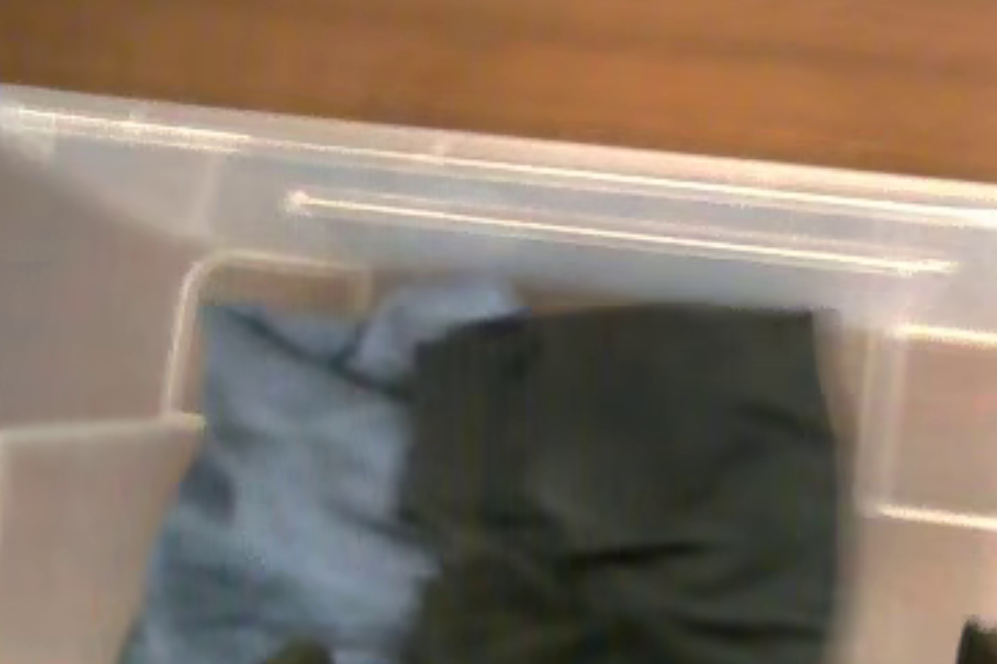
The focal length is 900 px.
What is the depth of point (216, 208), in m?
0.301
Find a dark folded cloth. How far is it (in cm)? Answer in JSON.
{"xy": [621, 552], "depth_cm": 30.1}
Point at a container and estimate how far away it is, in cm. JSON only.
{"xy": [648, 191], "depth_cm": 22.1}
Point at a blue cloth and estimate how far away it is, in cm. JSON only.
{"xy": [263, 552], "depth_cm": 30.1}
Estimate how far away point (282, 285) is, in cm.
36.1
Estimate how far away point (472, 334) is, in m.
0.302
